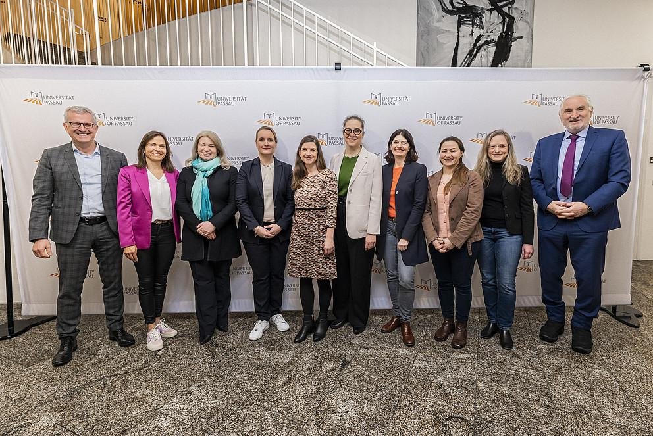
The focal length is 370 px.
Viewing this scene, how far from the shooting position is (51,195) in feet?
8.32

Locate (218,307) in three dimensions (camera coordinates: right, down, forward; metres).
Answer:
(-0.86, 0.72, 2.94)

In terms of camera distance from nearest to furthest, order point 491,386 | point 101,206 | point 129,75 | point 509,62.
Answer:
point 491,386
point 101,206
point 129,75
point 509,62

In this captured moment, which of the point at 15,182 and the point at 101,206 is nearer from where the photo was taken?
the point at 101,206

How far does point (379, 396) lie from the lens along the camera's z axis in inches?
82.6

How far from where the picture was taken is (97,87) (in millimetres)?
3096

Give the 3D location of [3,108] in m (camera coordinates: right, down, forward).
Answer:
(-2.68, -0.91, 3.06)

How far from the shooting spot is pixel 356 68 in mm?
3129

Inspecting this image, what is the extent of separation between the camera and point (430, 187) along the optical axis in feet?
8.86

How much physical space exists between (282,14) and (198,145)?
2421 mm

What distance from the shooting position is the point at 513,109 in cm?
321

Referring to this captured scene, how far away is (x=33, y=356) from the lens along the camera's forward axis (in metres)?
2.60

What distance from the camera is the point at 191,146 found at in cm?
319

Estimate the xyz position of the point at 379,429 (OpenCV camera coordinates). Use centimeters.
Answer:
(26, 106, 183)

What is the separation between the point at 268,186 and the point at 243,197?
0.67 ft

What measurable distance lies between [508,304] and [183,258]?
241cm

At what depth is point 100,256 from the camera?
2.65 m

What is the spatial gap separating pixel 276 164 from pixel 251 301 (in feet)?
4.46

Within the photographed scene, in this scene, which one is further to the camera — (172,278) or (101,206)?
(172,278)

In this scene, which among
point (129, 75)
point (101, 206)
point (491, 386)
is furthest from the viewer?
point (129, 75)

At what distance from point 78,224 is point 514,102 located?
3.57m

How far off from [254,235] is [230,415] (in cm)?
124
